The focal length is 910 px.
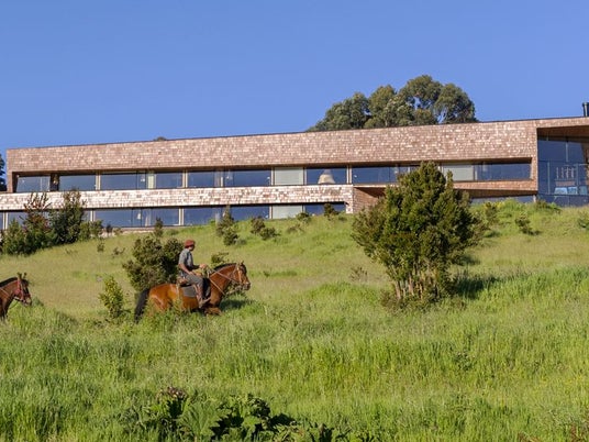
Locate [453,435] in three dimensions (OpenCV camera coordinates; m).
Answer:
(1.59, 2.17, 9.45)

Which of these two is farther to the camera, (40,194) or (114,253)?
(40,194)

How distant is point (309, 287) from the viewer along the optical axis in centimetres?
2611

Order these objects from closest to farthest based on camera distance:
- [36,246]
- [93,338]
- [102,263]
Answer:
[93,338]
[102,263]
[36,246]

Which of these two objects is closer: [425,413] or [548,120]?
[425,413]

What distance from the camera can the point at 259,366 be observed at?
45.5 feet

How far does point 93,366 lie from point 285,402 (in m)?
4.10

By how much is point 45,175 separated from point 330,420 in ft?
172

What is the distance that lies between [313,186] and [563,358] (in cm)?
4166

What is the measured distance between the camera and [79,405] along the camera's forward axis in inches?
406

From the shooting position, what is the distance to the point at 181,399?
9428 millimetres

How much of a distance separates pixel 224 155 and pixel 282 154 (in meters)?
3.66

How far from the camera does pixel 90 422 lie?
30.9 feet

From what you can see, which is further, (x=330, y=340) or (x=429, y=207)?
(x=429, y=207)

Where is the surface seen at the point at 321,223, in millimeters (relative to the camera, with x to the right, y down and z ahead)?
(1361, 141, 47568)

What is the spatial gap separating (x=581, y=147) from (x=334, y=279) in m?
30.3

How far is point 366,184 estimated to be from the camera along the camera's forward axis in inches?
2199

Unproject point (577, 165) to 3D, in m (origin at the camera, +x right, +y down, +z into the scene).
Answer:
(16.26, -3.21, 54.92)

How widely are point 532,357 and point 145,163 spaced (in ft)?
149

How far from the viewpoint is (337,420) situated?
9.90m

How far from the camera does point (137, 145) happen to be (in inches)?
2263

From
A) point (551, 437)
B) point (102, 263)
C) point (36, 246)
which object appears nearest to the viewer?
point (551, 437)

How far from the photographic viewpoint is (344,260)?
3777 centimetres
